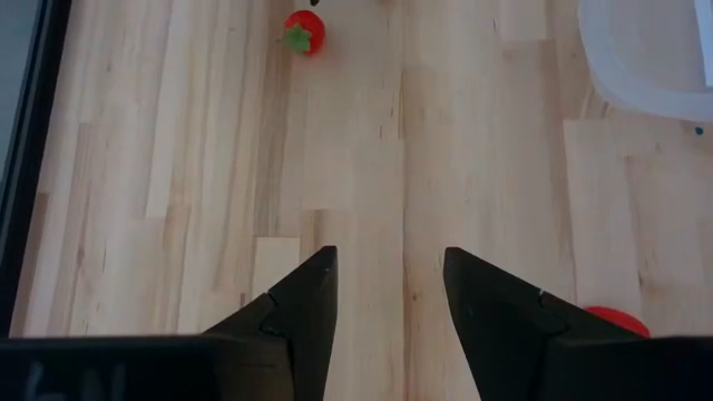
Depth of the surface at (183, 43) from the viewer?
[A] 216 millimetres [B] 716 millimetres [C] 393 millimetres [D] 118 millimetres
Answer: C
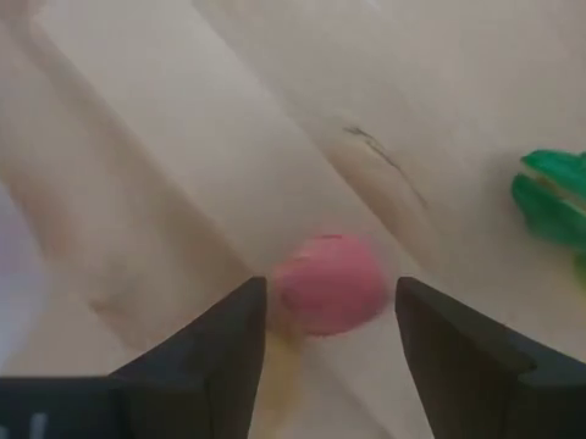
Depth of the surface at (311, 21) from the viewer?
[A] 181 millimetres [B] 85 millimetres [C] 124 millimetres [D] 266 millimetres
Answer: C
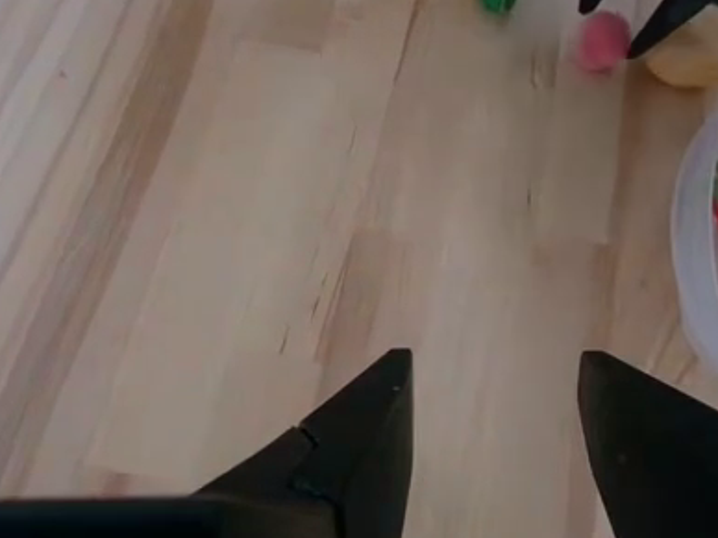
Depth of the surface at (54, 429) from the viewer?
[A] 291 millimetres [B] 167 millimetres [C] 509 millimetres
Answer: A
